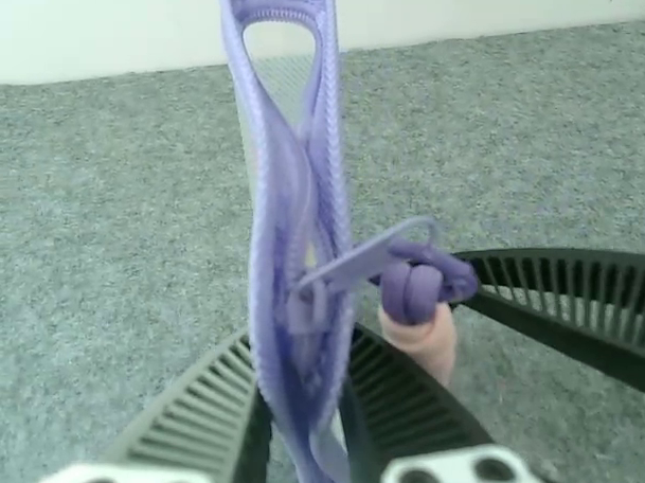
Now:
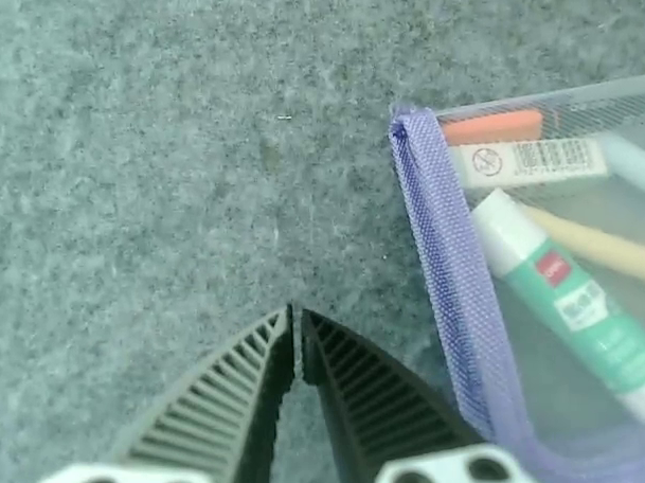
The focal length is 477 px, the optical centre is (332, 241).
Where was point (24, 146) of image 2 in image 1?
out of view
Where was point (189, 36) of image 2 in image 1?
[69, 380]
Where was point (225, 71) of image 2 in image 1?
[99, 399]
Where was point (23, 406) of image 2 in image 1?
out of view
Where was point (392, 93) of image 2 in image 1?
hidden
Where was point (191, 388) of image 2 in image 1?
on the gripper
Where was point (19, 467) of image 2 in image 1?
out of view
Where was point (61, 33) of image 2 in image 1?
out of view
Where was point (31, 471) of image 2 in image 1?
out of view
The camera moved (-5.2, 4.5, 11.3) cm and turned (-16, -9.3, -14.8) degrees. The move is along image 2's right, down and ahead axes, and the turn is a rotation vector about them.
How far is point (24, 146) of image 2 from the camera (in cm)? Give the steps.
In image 1: out of view, so can't triangulate
Estimated depth ~ 17.1 cm
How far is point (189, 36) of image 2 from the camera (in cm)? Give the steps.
In image 1: (69, 380)
Lens distortion: small
Without the rotation = (69, 380) rotated by (16, 9.3, 14.8) degrees = (159, 184)
Parallax in y = 184 - 36 = 148 px
Pixels from centre = 184 - 241 = -57 px
Depth = (focal length * move down - pixels from centre * move ahead) / parallax = (477 * 4.5 - (-57) * 11.3) / 148 = (2146.5 - (-644.1)) / 148 = 2790.6 / 148 = 18.9 cm
